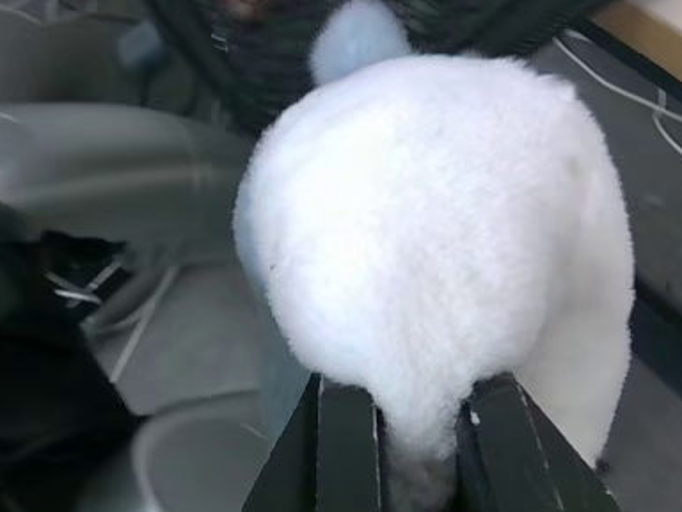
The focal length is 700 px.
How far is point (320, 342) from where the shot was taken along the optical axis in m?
0.077

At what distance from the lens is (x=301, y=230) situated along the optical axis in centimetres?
8.3

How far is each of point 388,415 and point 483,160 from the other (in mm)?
33

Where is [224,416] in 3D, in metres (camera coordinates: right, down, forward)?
(-0.055, 0.076, 0.327)

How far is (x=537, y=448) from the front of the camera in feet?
0.228

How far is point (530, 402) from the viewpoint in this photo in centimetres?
7.4

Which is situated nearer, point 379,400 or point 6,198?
point 379,400

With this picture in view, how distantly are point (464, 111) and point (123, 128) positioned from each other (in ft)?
1.311

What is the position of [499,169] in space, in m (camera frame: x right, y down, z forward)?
(0.019, -0.010, 0.086)

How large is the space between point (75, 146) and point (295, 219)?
0.377 metres

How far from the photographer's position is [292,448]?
7.1 centimetres

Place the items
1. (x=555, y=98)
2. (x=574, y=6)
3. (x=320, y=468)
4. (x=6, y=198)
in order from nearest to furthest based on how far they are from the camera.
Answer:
(x=320, y=468)
(x=555, y=98)
(x=574, y=6)
(x=6, y=198)

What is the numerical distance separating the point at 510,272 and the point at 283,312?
1.04 inches

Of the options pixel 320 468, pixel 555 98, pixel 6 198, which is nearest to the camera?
pixel 320 468

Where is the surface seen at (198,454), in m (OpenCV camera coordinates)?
(-0.063, 0.087, 0.302)

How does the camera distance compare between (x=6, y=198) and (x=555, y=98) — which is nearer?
(x=555, y=98)

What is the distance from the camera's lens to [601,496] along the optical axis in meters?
0.067

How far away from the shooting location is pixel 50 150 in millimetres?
409

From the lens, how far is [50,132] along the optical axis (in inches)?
16.43

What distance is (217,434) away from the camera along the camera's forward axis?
1.036 ft
